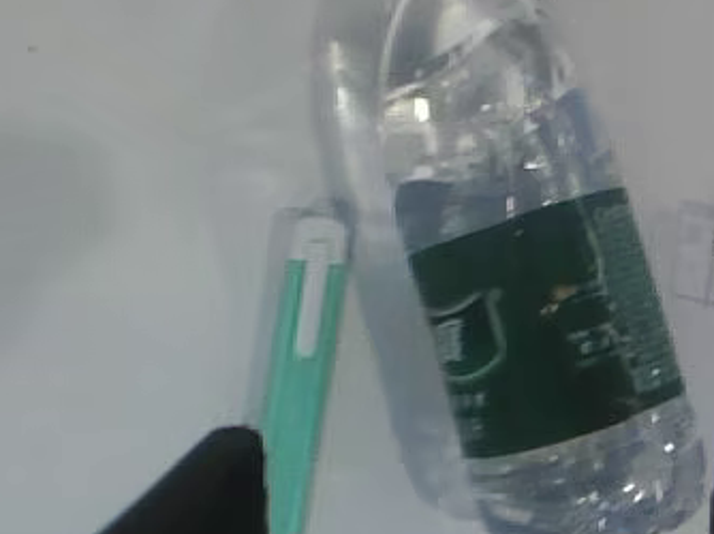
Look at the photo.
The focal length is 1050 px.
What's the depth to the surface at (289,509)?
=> 27.9 cm from the camera.
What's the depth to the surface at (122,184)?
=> 29.0 cm from the camera.
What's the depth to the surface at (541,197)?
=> 24.9 cm from the camera.
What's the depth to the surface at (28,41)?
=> 28.9 cm from the camera.
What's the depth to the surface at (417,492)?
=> 29.4 cm from the camera.
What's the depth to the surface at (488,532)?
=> 27.2 cm from the camera.
